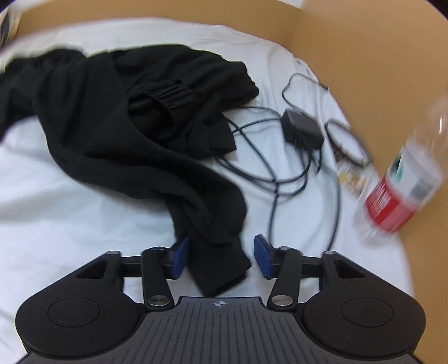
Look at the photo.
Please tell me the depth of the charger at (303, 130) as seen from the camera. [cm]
The estimated depth of the charger at (303, 130) from the camera is 25.2 centimeters.

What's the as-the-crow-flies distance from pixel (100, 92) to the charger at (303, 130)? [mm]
The real-world distance between pixel (100, 92) and the charger at (303, 130) is approximately 255 millimeters.

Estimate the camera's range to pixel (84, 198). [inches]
Relative to the camera, pixel (84, 198) sits at a depth of 5.9 inches.

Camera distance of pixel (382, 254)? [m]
Measured from the camera, pixel (382, 254) is 0.185 meters away.

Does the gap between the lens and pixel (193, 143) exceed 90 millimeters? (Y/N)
Y

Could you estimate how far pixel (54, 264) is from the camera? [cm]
The camera sees pixel (54, 264) at a depth of 10.8 centimeters.

